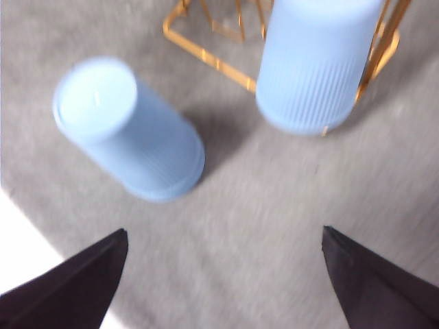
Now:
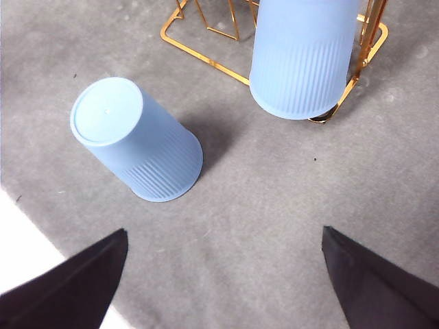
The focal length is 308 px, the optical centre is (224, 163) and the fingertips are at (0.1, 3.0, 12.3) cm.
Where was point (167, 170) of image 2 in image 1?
[165, 170]
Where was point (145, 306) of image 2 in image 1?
[139, 308]
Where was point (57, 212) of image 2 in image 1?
[52, 208]
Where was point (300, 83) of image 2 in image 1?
[310, 97]
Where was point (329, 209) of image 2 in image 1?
[330, 218]
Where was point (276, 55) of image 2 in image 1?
[286, 69]
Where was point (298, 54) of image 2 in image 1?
[309, 71]
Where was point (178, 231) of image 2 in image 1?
[174, 234]
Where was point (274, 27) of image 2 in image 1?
[285, 42]
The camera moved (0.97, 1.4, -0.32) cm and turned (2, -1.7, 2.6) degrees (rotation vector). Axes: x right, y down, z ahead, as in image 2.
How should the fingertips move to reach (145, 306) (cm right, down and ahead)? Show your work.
In image 1: (139, 308)
Lens distortion: small
With the camera's turn undone = (139, 308) rotated by (-2, 1.7, -2.6) degrees = (154, 324)
Disparity in y = 324 - 306 = 18 px
Pixels from centre = 324 - 163 = 161 px
Depth = (focal length × move down - pixels from centre × move ahead) / disparity = (308 × 1.4 - 161 × (-0.32)) / 18 = (431.2 - (-51.52)) / 18 = 482.72 / 18 = 26.8 cm
Right of the camera = (x - centre x) × depth / focal length = (145 - 224) × 26.8 / 308 = -6.9 cm
Down from the camera = (y - centre y) × depth / focal length = (306 - 163) × 26.8 / 308 = 12.4 cm
Offset = (right, down, depth) - fingertips = (-6.9, 12.4, 26.8) - (0.1, 3.0, 12.3) = (-7.0, 9.4, 14.5) cm
Between the fingers? no
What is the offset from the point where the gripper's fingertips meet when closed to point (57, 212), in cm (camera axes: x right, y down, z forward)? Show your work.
In image 1: (52, 208)
Lens distortion: small
With the camera's turn undone = (52, 208) rotated by (-2, 1.7, -2.6) degrees = (65, 226)
Disparity in y = 226 - 212 = 14 px
Pixels from centre = 226 - 163 = 63 px
Depth = (focal length × move down - pixels from centre × move ahead) / disparity = (308 × 1.4 - 63 × (-0.32)) / 14 = (431.2 - (-20.16)) / 14 = 451.36 / 14 = 32.2 cm
Right of the camera ≈ -17.3 cm
Down from the camera ≈ 5.0 cm
Offset = (right, down, depth) - fingertips = (-17.3, 5.0, 32.2) - (0.1, 3.0, 12.3) = (-17.4, 2.0, 19.9) cm
Between the fingers? no
